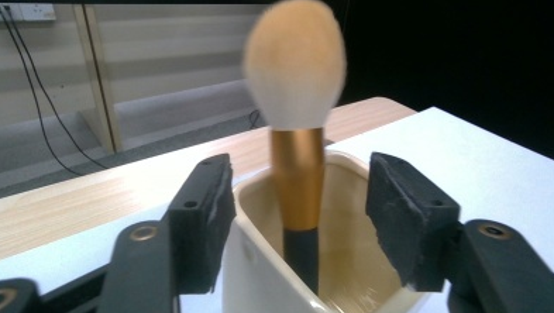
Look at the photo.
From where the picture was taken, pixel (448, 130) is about 18.4 inches away.
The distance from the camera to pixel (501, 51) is 32.6 inches.
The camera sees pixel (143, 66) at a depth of 50.1 inches.
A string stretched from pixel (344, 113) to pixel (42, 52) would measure 41.9 inches.
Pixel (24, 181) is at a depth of 45.1 inches.
